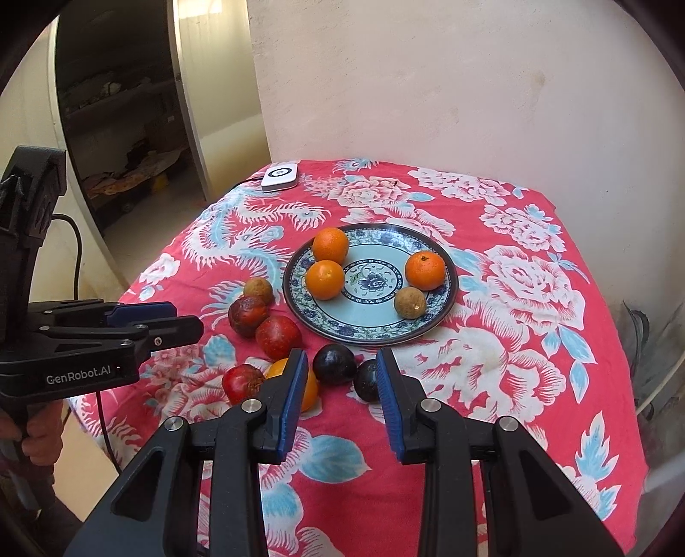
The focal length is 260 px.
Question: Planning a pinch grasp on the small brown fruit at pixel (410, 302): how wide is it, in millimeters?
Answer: 24

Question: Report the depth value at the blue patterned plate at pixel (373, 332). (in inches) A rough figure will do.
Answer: 7

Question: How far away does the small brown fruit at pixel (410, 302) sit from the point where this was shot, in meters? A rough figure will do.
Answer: 0.18

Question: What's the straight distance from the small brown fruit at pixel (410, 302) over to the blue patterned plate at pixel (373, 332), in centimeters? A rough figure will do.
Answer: 3

